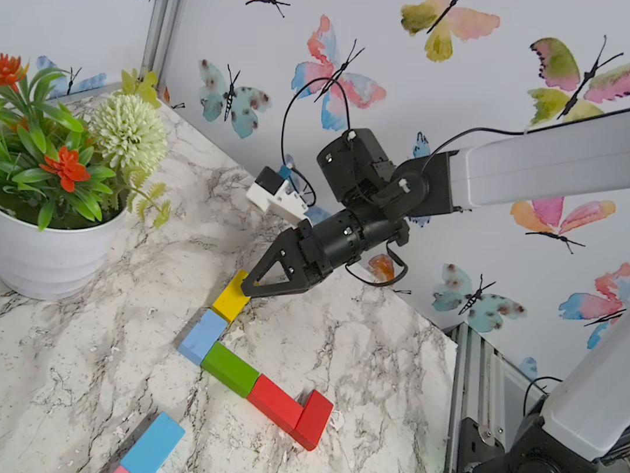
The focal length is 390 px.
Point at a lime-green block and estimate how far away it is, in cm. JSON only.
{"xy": [223, 362], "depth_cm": 43.0}
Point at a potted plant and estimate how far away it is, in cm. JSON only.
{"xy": [59, 172], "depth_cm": 28.9}
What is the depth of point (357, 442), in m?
0.470
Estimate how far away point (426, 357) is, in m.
0.627
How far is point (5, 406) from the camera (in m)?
0.327
